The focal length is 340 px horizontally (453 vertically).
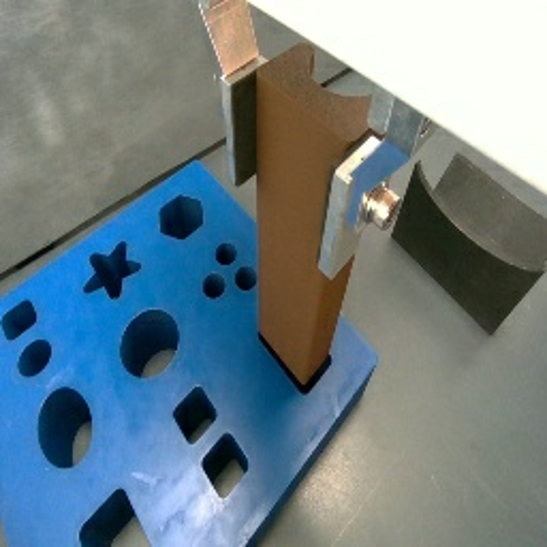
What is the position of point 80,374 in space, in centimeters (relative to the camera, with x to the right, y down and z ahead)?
(-13.3, 5.3, 23.6)

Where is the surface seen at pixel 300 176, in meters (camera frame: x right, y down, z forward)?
(0.014, -0.031, 0.139)

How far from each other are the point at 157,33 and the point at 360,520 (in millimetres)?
418

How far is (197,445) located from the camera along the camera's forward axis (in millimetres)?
215

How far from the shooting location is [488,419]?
275 millimetres

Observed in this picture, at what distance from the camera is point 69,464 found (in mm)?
247

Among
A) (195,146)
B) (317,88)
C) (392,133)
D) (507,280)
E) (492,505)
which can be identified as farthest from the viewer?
(195,146)

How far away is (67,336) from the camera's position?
0.819 ft

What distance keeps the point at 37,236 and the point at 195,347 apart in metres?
0.22

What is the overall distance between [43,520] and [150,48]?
0.35 meters

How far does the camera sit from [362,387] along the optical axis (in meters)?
0.25

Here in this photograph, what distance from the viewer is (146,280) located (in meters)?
0.27

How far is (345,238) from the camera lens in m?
0.13

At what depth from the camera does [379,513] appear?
24.3 centimetres

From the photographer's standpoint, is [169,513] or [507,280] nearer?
[169,513]

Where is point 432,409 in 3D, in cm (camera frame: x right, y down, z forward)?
(13.9, 8.4, 27.8)

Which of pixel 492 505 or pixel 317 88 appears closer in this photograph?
pixel 317 88

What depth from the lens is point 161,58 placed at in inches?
15.14

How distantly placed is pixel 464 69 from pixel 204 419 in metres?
0.25

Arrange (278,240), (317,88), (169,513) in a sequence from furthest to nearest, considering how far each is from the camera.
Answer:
(169,513), (278,240), (317,88)

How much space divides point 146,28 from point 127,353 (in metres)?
0.28

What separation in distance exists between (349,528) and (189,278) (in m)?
0.19

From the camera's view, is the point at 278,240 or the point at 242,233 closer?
the point at 278,240
